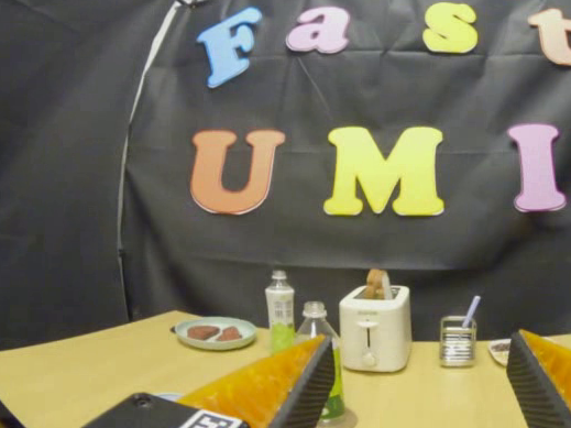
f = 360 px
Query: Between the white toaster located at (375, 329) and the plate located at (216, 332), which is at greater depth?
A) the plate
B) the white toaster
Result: A
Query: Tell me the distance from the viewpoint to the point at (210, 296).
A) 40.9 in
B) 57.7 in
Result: A
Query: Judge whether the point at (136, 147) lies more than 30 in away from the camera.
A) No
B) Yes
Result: B
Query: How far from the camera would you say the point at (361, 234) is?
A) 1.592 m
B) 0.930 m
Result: B
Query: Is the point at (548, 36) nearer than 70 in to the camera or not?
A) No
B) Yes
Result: B
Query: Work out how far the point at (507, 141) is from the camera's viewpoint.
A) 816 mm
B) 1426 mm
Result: A
